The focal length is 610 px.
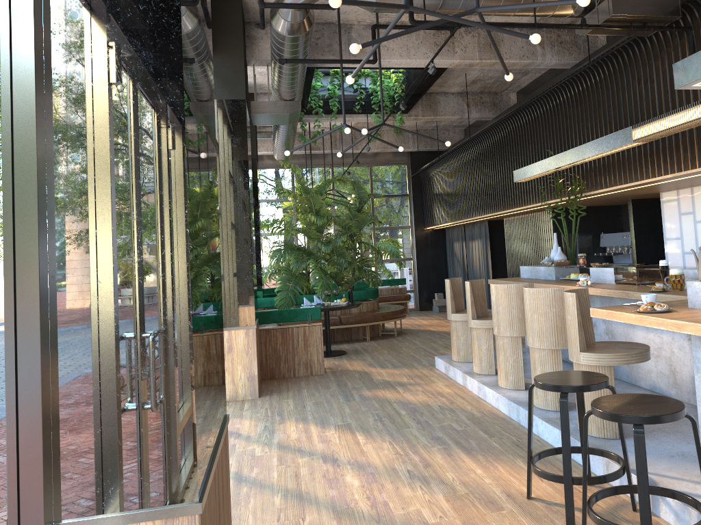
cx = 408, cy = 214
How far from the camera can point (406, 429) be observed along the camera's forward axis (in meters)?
5.04

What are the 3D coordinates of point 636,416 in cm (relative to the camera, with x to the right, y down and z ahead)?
(99, 87, 262)

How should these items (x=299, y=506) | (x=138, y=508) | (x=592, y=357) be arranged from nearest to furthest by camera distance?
(x=138, y=508) < (x=299, y=506) < (x=592, y=357)

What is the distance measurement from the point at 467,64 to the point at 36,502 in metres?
7.44

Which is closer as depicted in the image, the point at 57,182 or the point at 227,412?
the point at 57,182

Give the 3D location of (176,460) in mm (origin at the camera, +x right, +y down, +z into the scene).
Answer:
(-665, 710, 1748)

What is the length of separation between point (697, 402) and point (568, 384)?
0.81 meters

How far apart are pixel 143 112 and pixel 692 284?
299 centimetres

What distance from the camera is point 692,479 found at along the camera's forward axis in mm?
3281

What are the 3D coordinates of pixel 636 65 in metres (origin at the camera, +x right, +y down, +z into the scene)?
(2.35, -1.54, 6.27)

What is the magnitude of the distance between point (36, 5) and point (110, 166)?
49 centimetres

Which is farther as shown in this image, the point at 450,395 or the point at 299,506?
the point at 450,395

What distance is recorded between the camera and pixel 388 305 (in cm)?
1185

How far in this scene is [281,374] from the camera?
7573 millimetres

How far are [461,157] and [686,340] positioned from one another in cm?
777

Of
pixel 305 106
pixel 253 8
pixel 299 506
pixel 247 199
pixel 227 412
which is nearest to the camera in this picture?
pixel 299 506

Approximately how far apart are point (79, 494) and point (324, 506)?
7.05 ft

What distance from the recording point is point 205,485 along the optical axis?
74.0 inches

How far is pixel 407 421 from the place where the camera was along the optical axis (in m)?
5.28

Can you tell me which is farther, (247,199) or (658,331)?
(247,199)

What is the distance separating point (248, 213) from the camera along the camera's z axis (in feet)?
21.9

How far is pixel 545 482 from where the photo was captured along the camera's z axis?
3731mm

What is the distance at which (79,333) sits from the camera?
1718mm
